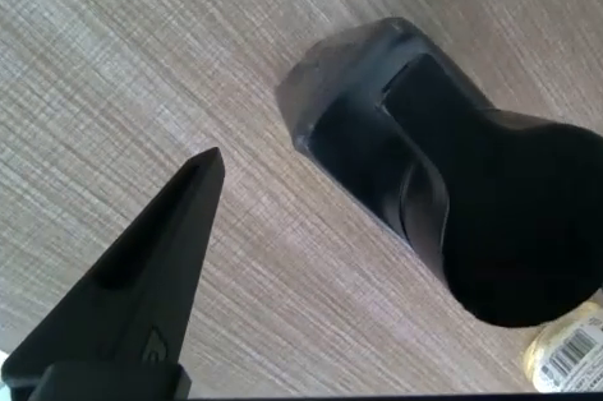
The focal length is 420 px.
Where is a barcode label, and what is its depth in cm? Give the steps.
Pixel: (580, 342)
Opposite edges: (549, 377), (587, 335)
Span in the image = √((587 - 549)² + (377 - 335)²) = 57 px
Actual span ≈ 2.9 cm
Depth = focal length × actual span / span in the image = 420 × 2.9 / 57 = 21.4 cm
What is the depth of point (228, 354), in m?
0.203
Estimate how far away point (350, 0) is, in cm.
17.2
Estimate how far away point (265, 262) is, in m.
0.194
